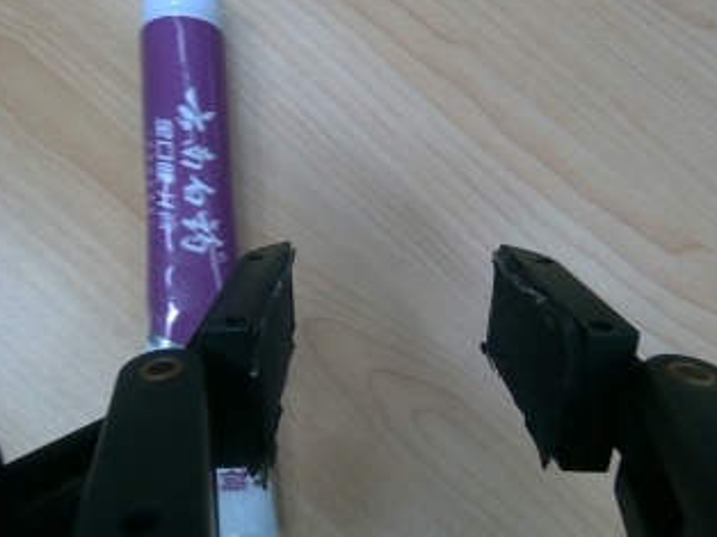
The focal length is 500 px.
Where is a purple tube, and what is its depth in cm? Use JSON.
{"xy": [192, 236], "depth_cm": 15.3}
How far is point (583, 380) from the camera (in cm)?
7.4
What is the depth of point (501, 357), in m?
0.10
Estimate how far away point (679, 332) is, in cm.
19.6
